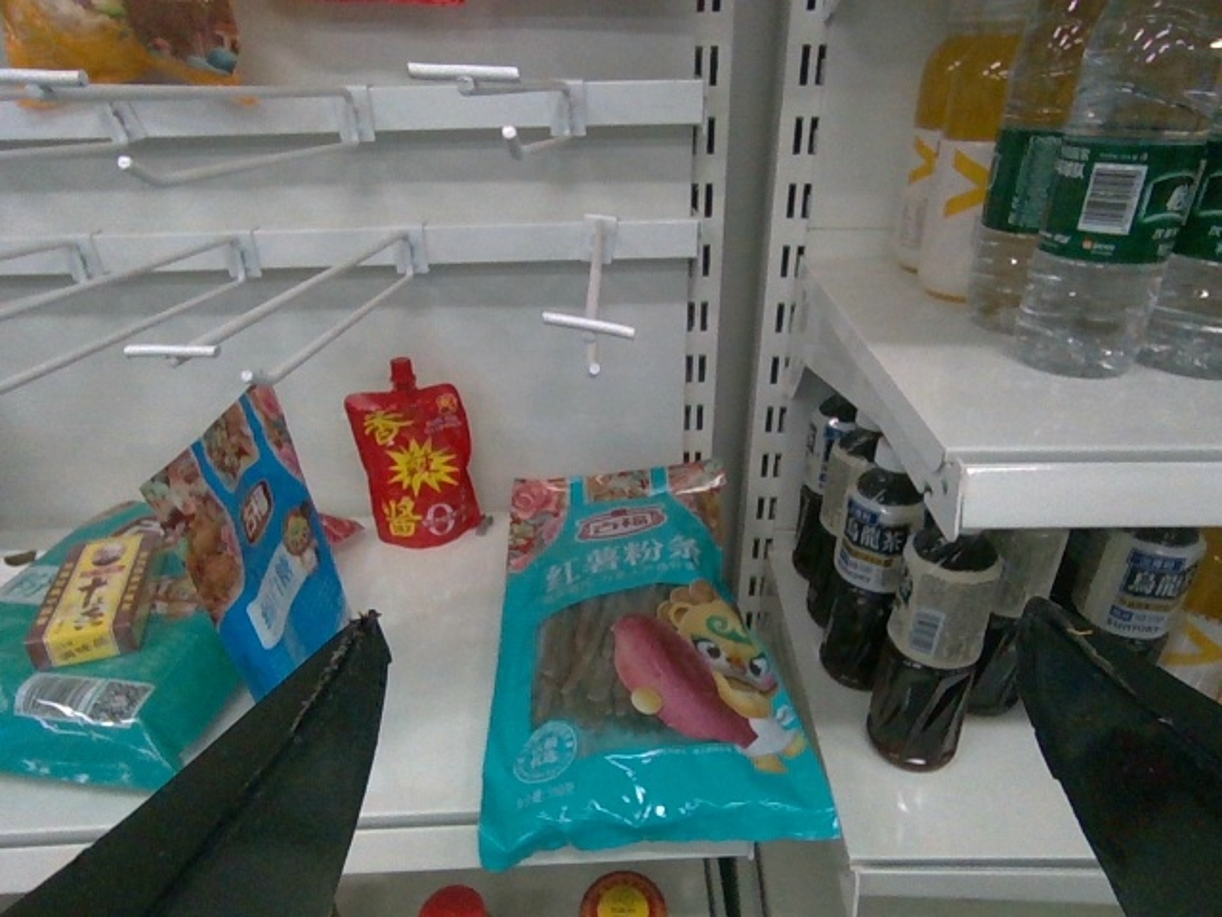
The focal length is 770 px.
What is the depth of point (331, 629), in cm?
50.6
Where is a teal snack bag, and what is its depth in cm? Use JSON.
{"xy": [117, 721], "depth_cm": 45.2}
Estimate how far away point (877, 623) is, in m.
0.579
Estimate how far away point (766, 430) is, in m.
0.733
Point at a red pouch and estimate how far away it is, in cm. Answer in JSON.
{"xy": [413, 434], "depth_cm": 65.5}
